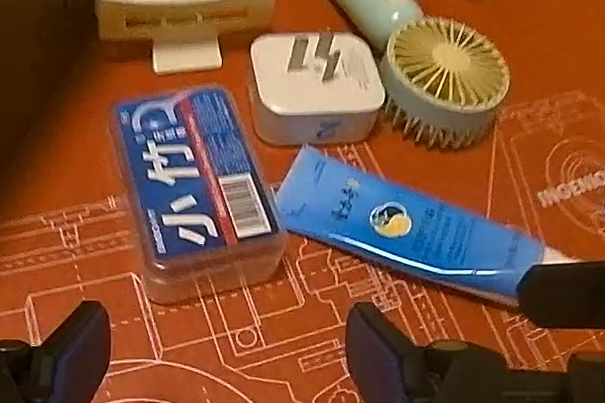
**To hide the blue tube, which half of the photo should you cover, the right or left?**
right

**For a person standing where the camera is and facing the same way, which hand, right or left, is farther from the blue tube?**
left

